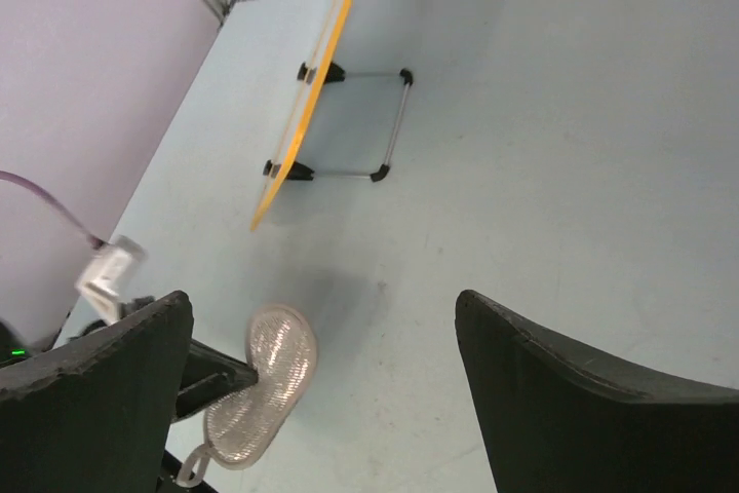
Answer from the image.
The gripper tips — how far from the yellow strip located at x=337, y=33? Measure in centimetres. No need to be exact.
24
